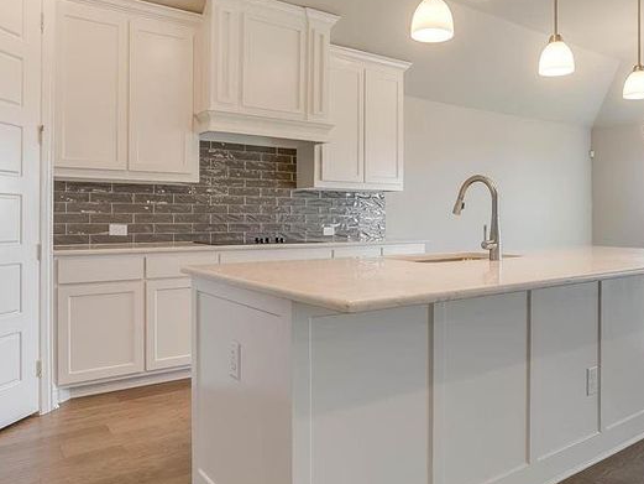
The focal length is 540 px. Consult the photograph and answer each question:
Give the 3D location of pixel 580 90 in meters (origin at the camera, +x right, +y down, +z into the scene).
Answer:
(3.18, -1.85, 6.32)

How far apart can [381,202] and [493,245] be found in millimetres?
2934

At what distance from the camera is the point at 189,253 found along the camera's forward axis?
12.0 feet

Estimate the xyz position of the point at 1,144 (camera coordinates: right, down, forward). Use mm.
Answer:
(-1604, -495, 2866)

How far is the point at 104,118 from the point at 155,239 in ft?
3.09

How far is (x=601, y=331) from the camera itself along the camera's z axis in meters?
2.33

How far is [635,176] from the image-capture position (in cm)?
691

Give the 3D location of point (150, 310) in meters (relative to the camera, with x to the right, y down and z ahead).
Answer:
(-1.09, 0.44, 3.58)

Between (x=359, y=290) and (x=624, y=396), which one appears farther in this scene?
(x=624, y=396)

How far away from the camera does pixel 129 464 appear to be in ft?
8.17

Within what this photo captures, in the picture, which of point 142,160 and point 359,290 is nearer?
point 359,290

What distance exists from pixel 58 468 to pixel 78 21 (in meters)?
2.65

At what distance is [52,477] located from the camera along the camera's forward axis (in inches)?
94.4

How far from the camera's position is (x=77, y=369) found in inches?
134

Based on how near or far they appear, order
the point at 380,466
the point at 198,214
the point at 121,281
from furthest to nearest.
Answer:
1. the point at 198,214
2. the point at 121,281
3. the point at 380,466

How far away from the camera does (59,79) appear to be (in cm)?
349

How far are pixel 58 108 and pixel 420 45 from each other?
3106mm

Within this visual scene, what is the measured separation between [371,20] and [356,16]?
0.15 metres

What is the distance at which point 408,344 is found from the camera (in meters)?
1.73

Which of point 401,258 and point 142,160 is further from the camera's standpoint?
point 142,160

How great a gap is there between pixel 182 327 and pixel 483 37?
3786mm

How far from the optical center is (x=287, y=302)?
4.93 feet

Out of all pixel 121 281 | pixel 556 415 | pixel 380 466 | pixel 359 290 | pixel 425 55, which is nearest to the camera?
pixel 359 290
